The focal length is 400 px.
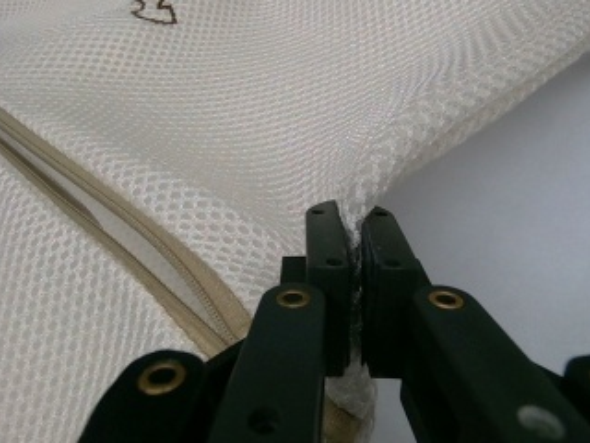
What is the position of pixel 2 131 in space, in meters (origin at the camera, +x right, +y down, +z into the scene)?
(-0.128, -0.039, 0.180)

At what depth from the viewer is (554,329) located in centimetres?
14.7

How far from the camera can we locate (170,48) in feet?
0.650

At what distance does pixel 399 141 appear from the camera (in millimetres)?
106

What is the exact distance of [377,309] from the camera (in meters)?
0.075

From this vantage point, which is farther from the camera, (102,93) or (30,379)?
(102,93)

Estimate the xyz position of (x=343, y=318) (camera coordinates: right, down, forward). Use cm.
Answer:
(1.0, 1.9, 7.7)

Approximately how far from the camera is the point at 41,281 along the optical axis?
0.138 meters

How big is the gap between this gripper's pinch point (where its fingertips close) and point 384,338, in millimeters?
39

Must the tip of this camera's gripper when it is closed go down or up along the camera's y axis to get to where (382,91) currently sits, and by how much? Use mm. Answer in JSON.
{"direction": "up", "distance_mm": 62}

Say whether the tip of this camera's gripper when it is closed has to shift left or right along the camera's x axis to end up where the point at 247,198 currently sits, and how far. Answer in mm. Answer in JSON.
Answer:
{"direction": "left", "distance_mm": 31}

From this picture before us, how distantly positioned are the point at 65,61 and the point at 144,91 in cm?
4.1

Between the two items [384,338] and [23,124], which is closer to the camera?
[384,338]

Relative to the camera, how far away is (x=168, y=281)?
116 millimetres

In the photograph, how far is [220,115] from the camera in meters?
0.182

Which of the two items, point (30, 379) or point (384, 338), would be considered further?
point (30, 379)

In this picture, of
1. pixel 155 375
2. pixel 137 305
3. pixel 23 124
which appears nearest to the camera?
pixel 155 375

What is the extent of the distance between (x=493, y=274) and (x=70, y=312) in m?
0.154

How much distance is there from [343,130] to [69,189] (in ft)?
0.361

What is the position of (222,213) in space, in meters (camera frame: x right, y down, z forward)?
(-0.020, -0.002, 0.114)

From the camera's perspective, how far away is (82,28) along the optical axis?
0.200 m

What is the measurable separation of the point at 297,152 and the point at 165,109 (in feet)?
0.216

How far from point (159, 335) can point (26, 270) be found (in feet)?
0.231

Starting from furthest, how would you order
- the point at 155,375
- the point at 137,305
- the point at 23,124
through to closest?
the point at 23,124
the point at 137,305
the point at 155,375

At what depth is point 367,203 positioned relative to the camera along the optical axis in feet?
0.335

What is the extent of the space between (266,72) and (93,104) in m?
0.079

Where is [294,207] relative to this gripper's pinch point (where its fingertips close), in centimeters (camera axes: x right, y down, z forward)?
(-1.4, -1.2, 3.6)
